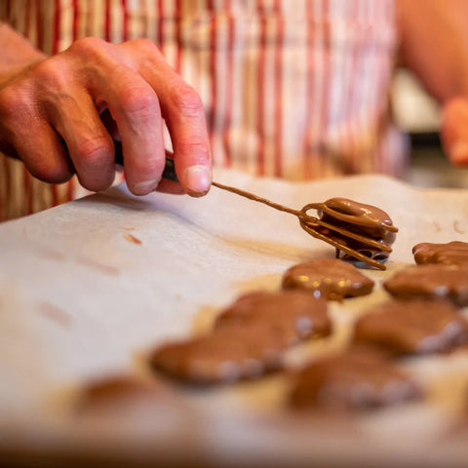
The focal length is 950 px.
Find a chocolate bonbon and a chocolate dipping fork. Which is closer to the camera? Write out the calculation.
Chocolate bonbon: at (352, 382), depth ≈ 33.0 cm
Chocolate dipping fork: at (309, 221), depth ≈ 49.5 cm
Comparison: 33.0 < 49.5
Closer: chocolate bonbon
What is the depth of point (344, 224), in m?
0.482
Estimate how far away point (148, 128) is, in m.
0.475
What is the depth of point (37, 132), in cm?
49.8
